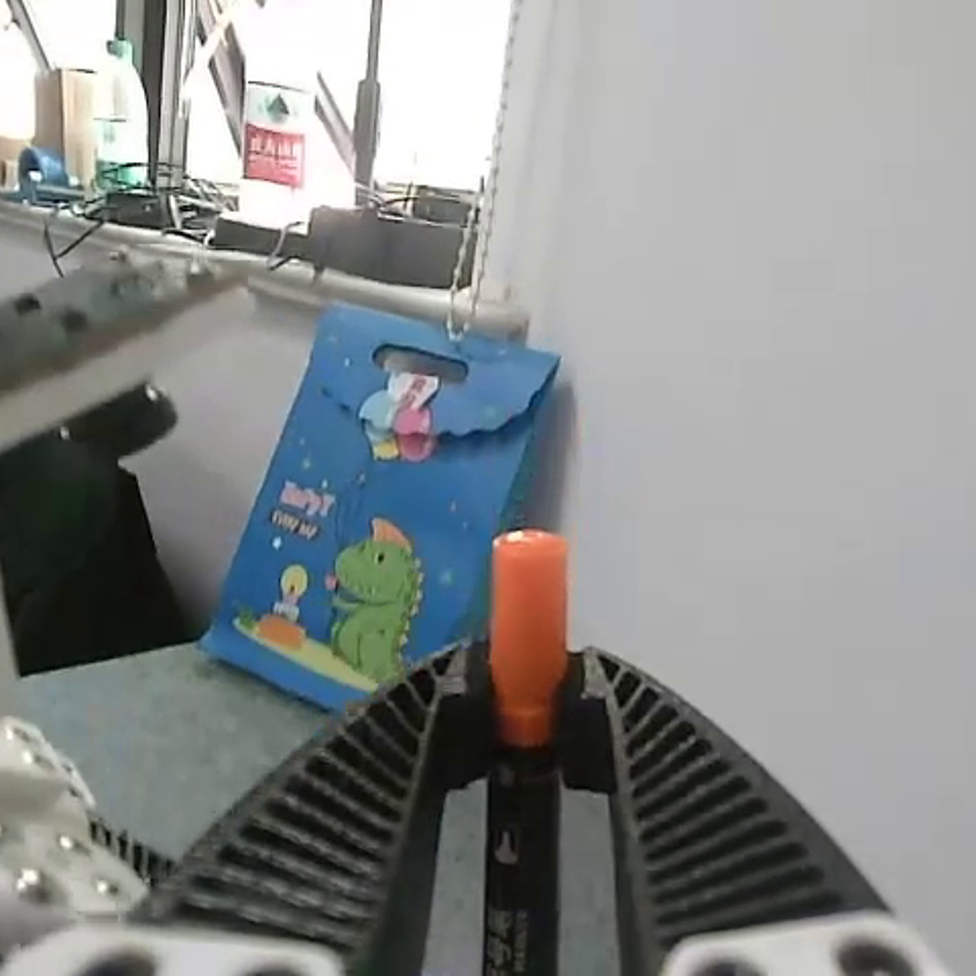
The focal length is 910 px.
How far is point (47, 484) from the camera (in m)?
0.695
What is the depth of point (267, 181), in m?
0.912
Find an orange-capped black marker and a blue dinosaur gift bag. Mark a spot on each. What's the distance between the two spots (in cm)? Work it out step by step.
Orange-capped black marker: at (529, 560), depth: about 12.0 cm
Blue dinosaur gift bag: at (399, 468), depth: about 61.1 cm
Gap in the image plane: about 12.3 cm
Depth gap = 61.1 - 12.0 = 49.1 cm
Straight-line distance = sqrt(gap in the image plane^2 + depth gap^2) = sqrt(12.3^2 + 49.1^2) = 50.6 cm
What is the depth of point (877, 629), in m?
0.478
